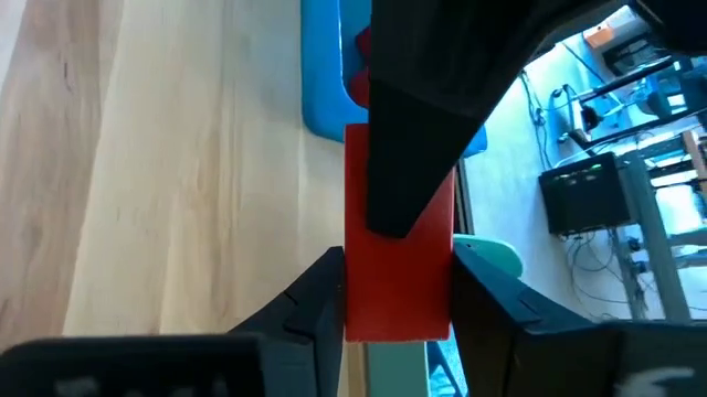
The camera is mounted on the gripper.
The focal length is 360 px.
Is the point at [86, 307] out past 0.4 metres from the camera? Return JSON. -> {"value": false}
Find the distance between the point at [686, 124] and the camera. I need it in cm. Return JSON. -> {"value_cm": 279.3}
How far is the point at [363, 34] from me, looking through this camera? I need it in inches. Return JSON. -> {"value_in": 14.9}
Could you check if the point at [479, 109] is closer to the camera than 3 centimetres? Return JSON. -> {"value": false}
